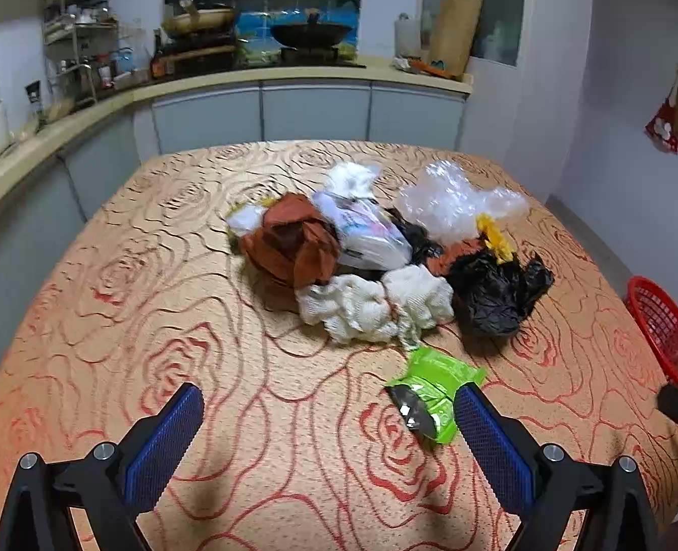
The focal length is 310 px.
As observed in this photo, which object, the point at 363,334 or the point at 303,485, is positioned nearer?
the point at 303,485

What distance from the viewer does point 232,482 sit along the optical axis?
0.414 feet

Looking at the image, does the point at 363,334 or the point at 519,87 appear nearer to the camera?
the point at 363,334

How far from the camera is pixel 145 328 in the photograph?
0.20 metres

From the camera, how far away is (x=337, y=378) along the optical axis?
0.590 feet

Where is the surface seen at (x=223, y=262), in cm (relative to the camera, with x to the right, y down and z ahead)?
(-9.8, -1.2, 25.3)

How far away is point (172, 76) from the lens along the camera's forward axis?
2.883 ft

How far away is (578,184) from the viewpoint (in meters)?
1.75

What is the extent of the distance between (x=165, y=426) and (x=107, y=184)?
853mm

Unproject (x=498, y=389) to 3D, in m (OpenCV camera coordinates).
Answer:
(0.106, 0.073, 0.176)

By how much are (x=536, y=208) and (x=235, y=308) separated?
426 mm

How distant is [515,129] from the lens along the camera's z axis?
2.631ft

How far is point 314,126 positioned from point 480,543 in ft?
3.54

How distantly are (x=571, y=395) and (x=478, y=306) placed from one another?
108mm

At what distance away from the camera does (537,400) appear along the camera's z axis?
169 mm

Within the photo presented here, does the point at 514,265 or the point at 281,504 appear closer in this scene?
the point at 281,504

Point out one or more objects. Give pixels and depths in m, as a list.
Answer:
- green packet (433,395): 0.146 m
- table (135,279): 0.232 m

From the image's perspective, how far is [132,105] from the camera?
73.7 cm
